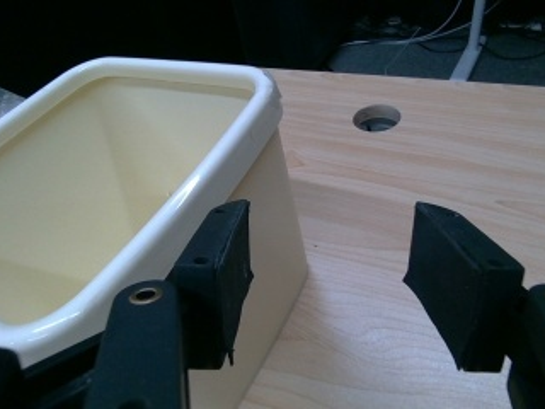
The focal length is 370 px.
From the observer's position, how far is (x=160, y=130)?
26.1cm

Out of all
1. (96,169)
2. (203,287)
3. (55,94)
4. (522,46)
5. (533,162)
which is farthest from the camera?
(522,46)

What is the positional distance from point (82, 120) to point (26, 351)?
0.604 ft

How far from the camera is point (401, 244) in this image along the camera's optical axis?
0.273 m

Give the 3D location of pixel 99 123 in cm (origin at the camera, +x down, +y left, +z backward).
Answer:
(-5.6, 11.9, -26.5)

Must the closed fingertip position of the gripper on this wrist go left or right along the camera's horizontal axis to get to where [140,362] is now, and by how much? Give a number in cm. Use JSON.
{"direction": "left", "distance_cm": 3.6}

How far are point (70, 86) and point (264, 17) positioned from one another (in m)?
1.520

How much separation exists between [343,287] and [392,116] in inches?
8.39

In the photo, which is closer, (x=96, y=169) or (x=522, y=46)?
(x=96, y=169)

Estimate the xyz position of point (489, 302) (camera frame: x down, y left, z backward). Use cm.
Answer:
(1.9, -4.1, -6.7)

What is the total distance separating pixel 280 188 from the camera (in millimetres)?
204

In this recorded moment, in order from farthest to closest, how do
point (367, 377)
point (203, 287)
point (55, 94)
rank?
point (55, 94)
point (367, 377)
point (203, 287)

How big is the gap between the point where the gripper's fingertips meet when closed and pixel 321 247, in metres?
0.182

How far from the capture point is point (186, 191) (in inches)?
5.46

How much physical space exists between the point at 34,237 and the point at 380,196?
0.833ft

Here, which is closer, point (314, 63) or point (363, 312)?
point (363, 312)

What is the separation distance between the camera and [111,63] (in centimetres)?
24.3

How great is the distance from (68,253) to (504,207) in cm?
32.2

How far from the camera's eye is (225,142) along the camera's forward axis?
0.501 feet

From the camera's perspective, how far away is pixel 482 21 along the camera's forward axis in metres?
1.508

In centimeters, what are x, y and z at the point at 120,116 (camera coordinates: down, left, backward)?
(-6.1, 10.5, -26.4)

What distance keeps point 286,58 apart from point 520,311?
1.767 m

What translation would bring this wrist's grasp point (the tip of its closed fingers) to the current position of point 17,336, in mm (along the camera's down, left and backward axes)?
(32, 91, -1)

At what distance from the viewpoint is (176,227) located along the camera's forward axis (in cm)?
13.4

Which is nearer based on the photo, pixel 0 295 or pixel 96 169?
pixel 0 295

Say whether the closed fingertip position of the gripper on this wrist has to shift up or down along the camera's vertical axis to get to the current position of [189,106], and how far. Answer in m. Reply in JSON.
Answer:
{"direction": "up", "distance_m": 0.066}

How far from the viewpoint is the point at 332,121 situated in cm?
40.2
